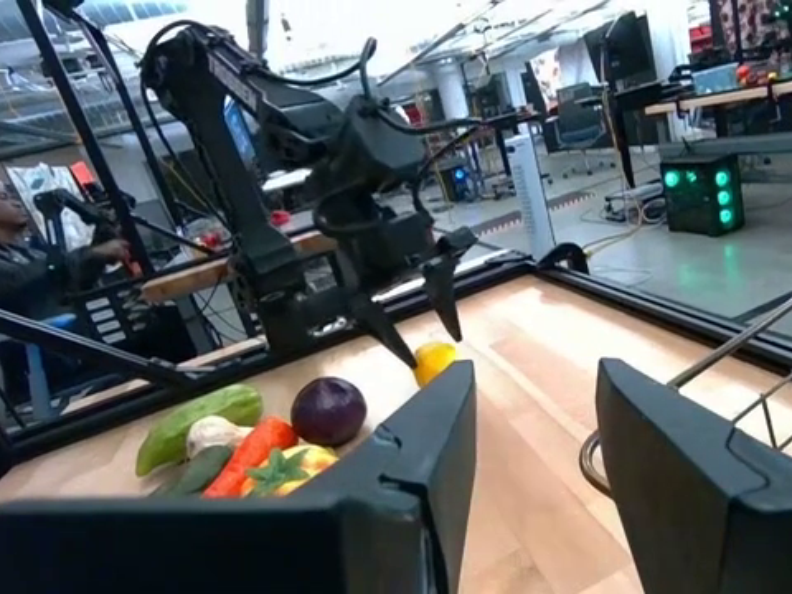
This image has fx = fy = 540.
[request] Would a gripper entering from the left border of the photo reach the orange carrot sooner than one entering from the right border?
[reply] yes
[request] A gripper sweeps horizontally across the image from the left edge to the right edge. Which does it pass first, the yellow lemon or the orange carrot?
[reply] the orange carrot
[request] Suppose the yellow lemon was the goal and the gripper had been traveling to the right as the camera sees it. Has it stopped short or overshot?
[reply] overshot
